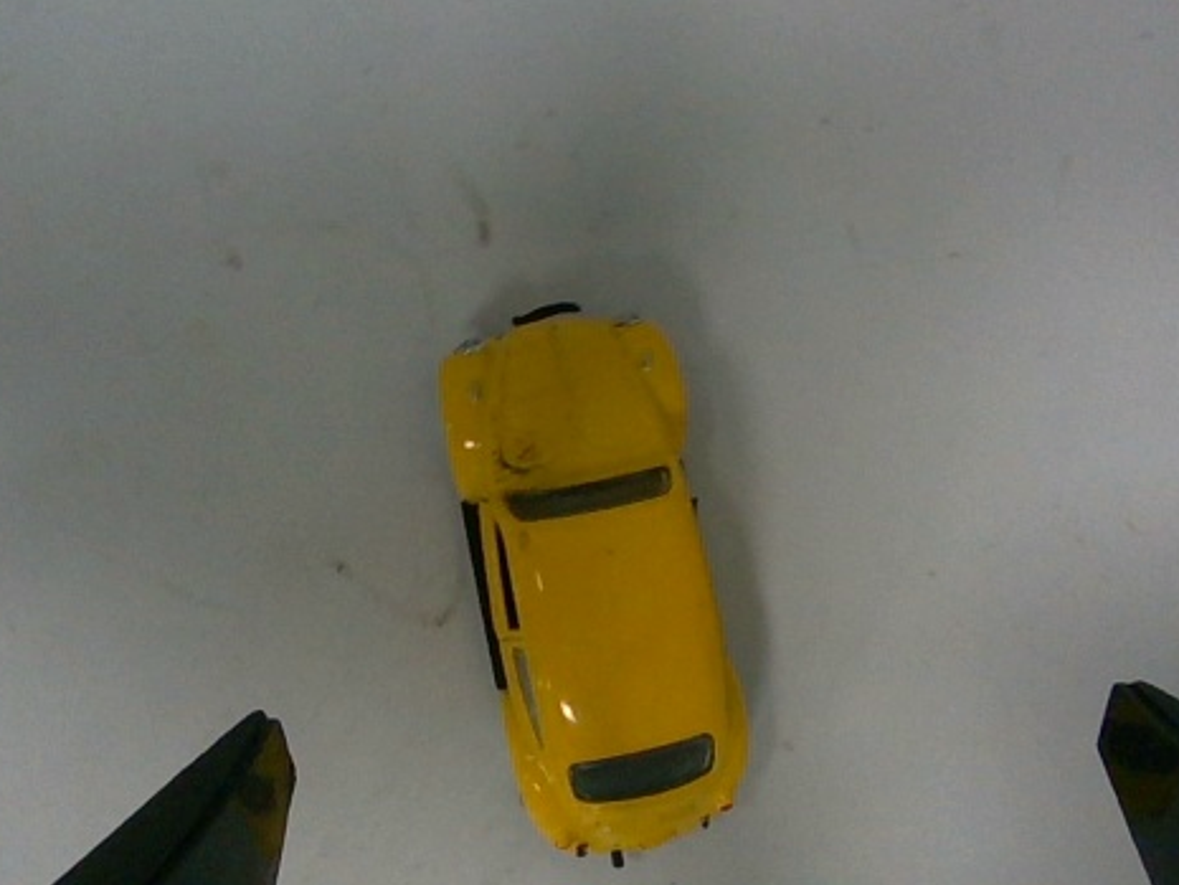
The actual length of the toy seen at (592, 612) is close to 3.9 in.
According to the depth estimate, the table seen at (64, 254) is 7.9 in from the camera.
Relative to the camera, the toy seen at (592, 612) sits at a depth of 6.6 in.
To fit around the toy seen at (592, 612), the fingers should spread 1.7 in.
